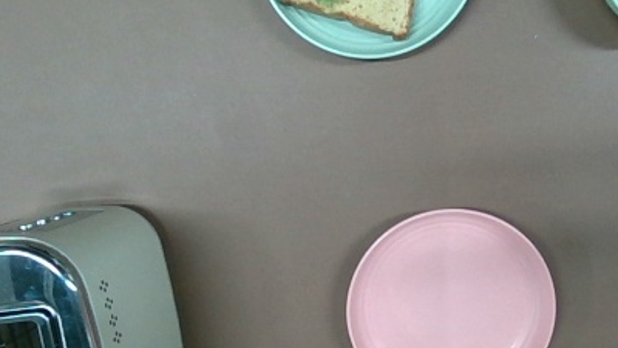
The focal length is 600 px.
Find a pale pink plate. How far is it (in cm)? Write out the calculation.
Location: (453, 308)
Edge pixels: (346, 310), (555, 310)
Span in pixels = 555 − 346 = 209 px
Real span ≈ 20.1 cm
Depth = focal length × real span ÷ span in pixels = 600 × 20.1 ÷ 209 = 57.7 cm
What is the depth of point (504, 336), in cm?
59.2
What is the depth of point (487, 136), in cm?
56.9
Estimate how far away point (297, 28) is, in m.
0.534
